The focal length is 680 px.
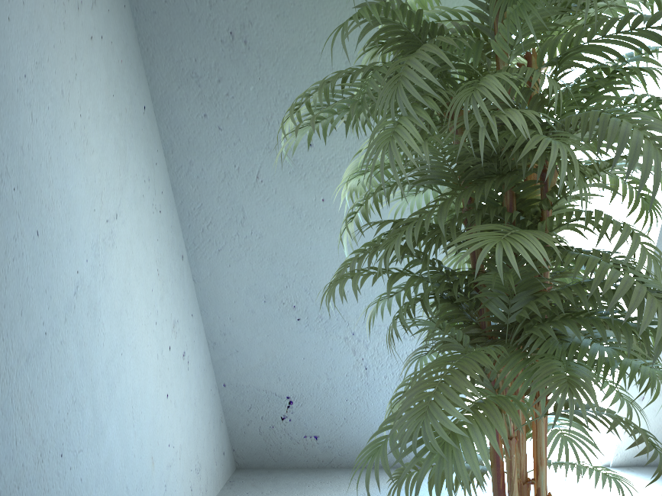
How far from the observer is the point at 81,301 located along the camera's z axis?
1.70 meters

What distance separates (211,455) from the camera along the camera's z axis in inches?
115

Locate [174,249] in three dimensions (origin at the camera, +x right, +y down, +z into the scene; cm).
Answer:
(-58, 1, 249)

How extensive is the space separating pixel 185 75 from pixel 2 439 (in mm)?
1321

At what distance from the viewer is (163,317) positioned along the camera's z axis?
2.33 m

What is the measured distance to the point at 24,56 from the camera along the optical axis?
1.46 m

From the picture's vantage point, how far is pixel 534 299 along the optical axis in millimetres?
1370

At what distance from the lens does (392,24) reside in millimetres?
1597

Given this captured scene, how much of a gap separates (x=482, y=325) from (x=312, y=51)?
1112 millimetres

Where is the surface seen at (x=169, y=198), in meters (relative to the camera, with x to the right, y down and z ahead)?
(-0.58, -0.18, 2.44)

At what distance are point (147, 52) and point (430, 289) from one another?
1.32m

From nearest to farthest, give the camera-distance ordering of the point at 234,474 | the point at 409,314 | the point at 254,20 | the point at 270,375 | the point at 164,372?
the point at 409,314 → the point at 254,20 → the point at 164,372 → the point at 270,375 → the point at 234,474

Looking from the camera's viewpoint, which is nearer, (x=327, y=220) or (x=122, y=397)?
(x=122, y=397)

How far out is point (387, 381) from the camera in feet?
9.85

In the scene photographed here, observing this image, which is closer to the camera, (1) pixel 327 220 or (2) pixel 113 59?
(2) pixel 113 59

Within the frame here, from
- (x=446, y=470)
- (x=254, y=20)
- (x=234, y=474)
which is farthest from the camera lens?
(x=234, y=474)

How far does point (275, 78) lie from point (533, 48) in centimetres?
92

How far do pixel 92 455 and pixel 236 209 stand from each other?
107 cm

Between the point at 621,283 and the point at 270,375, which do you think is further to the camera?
the point at 270,375

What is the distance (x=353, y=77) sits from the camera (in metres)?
1.55

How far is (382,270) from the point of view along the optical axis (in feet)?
4.85

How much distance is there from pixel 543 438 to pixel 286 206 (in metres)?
1.35

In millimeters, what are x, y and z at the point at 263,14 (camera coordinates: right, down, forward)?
(-211, -727, 2110)
